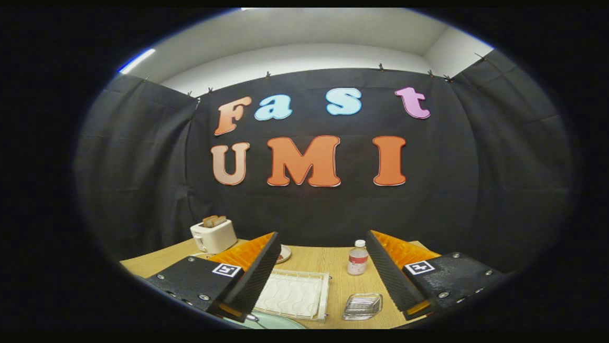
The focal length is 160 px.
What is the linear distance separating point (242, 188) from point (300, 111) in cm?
52.0

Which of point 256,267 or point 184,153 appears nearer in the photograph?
point 256,267

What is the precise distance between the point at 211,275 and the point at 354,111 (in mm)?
813

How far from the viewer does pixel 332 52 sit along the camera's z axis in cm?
85.3

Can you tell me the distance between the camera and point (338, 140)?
73.6 centimetres

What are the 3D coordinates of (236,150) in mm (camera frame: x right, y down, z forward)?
(-390, -121, 847)

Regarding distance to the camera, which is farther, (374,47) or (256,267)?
(374,47)

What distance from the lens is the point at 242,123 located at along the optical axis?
851 millimetres

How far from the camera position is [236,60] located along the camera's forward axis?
971 mm

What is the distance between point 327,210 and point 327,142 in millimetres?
327

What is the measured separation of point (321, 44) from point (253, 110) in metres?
0.699

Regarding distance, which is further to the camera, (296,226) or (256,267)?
(296,226)

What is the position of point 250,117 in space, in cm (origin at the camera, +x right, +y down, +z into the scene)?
(-30.8, -30.6, 84.0)

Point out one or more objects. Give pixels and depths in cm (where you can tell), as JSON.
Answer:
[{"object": "small bottle", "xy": [357, 258], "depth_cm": 40.8}, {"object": "clear glass dish", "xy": [362, 306]}, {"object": "small plate", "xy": [284, 253]}, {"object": "pale green plate", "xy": [276, 322]}, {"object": "wooden table", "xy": [339, 273], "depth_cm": 43.9}, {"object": "white toaster", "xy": [214, 235], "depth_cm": 52.6}]

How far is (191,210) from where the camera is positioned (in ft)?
2.541

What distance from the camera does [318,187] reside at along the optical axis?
29.63 inches

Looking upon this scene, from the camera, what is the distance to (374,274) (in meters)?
0.391

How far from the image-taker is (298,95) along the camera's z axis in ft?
2.582
